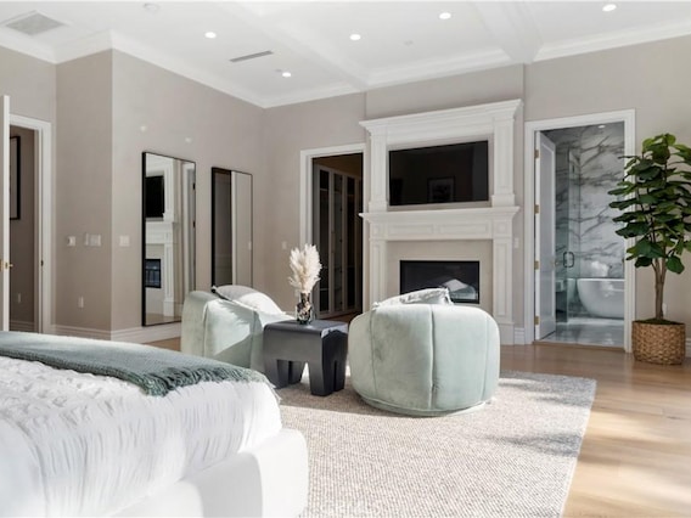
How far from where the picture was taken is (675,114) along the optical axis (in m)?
4.97

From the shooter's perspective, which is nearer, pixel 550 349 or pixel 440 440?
pixel 440 440

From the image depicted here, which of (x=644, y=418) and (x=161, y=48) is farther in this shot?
(x=161, y=48)

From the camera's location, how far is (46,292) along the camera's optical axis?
5.50 meters

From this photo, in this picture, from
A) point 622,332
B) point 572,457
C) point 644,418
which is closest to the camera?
point 572,457

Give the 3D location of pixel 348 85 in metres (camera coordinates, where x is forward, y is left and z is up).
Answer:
(6.55, -0.03, 2.11)

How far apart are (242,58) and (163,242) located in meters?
2.16

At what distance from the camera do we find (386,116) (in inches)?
249

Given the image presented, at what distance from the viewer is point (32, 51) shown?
17.3ft

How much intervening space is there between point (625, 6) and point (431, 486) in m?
4.46

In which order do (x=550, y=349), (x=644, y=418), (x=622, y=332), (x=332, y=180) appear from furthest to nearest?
(x=332, y=180) > (x=622, y=332) > (x=550, y=349) > (x=644, y=418)

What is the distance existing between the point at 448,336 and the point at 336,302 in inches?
214

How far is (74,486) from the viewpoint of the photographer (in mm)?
1067

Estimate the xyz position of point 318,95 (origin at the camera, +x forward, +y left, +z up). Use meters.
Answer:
(6.84, 0.35, 2.09)

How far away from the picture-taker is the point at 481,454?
242 cm

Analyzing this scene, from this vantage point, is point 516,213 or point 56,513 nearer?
point 56,513

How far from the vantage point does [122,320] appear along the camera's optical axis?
5.29 meters

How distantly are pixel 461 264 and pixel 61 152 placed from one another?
441cm

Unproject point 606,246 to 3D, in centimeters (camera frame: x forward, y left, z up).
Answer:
(808, -386, 19)

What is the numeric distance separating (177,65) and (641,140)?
15.6 ft

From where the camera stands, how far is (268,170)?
23.8ft

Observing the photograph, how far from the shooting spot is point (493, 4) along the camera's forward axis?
4287 millimetres

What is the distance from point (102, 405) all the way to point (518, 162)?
17.0 ft
